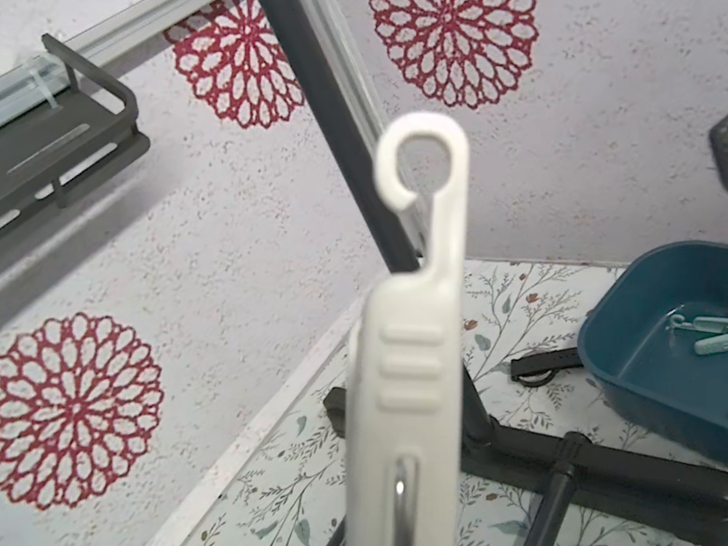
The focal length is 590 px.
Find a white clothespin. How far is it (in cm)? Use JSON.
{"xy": [406, 360], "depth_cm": 7.4}
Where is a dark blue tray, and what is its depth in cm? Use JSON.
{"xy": [646, 360], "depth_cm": 53.0}
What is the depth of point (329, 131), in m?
0.370
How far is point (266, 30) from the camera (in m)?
0.690
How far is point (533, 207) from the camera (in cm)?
74.7
